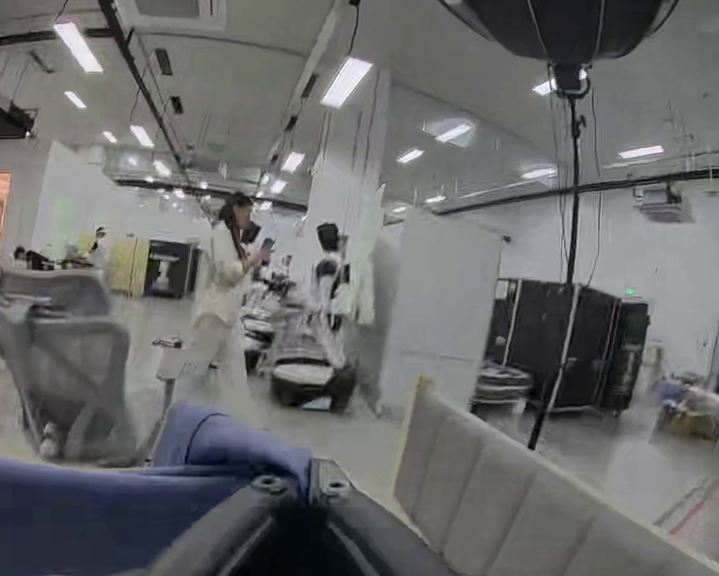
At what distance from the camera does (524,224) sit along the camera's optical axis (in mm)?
7322

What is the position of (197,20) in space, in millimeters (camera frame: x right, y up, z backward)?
(-1345, 2463, -2366)

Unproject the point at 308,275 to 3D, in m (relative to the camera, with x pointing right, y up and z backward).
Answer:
(-0.421, 0.101, -2.878)

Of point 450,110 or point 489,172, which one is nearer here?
point 450,110

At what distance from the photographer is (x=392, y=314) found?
3.041m

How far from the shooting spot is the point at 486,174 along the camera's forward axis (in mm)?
7843

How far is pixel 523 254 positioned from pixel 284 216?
5.199m

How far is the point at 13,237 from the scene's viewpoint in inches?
169.20

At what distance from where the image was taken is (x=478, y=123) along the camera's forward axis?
7.134 metres

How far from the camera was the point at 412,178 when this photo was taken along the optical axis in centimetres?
740.7

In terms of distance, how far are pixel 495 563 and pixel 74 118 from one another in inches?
348.89

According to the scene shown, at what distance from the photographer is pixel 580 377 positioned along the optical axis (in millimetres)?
3518

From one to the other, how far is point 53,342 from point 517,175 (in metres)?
9.079

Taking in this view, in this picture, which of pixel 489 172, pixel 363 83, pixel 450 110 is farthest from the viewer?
pixel 489 172

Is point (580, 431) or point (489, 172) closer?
point (580, 431)

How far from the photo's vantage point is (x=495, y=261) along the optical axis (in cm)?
319.5

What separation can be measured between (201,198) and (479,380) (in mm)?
6484

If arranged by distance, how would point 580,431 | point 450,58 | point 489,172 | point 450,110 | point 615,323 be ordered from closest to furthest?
point 580,431 → point 615,323 → point 450,58 → point 450,110 → point 489,172

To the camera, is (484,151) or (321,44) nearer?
(321,44)

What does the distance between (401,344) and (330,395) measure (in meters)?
0.760

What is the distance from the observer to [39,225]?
4.552 metres

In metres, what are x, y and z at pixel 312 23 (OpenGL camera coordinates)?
(-0.577, 4.122, -4.499)

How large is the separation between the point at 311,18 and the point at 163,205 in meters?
4.781
